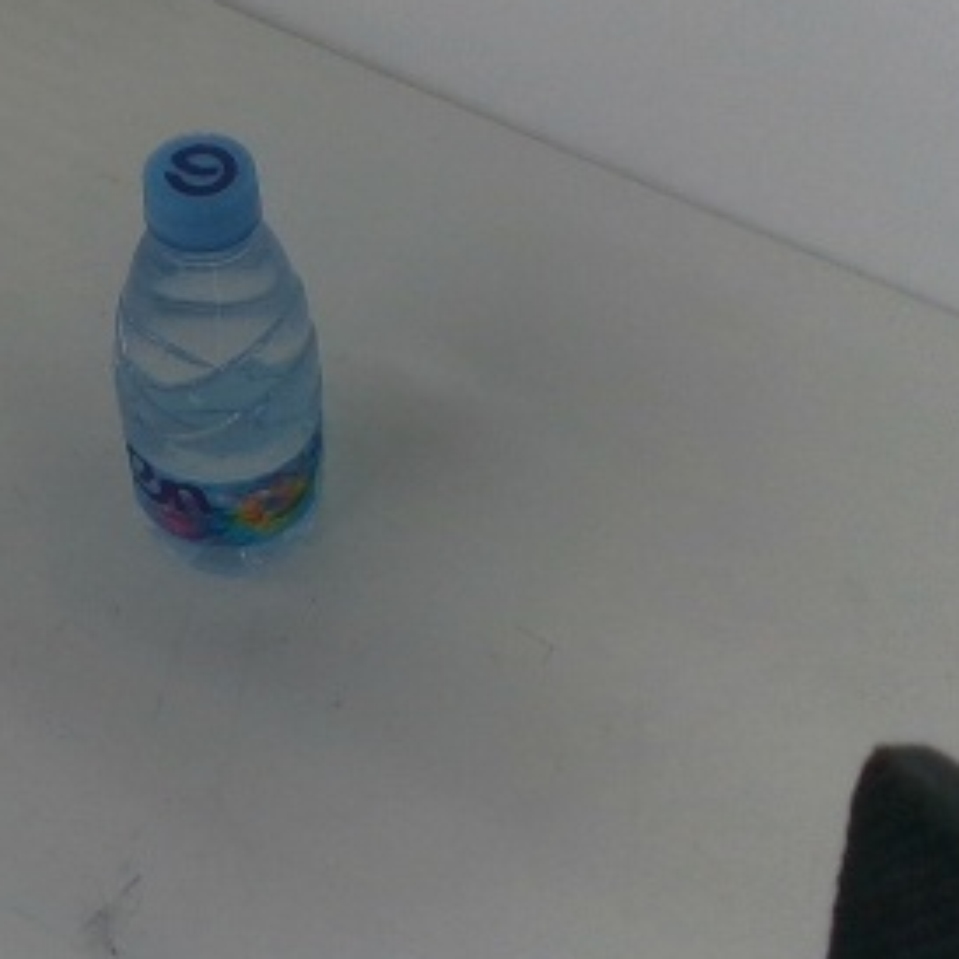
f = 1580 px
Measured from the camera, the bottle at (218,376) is 45.6 cm away.
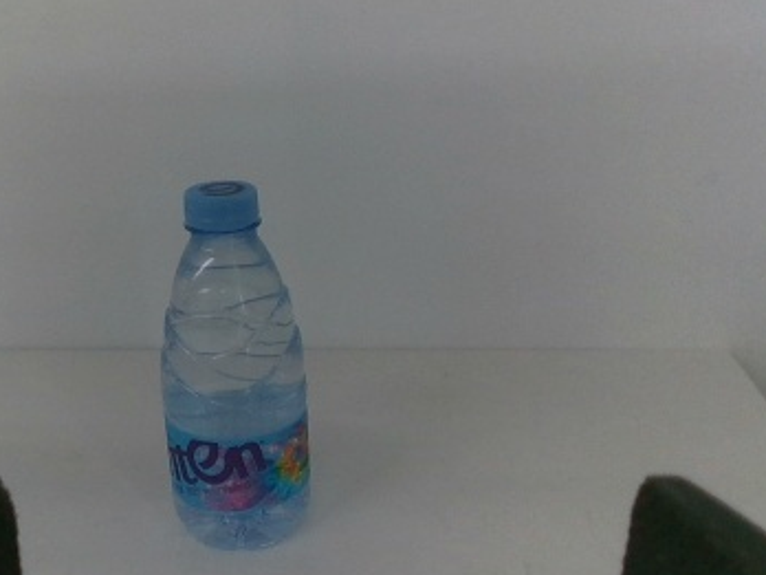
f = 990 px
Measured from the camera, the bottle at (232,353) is 42.4 cm away.
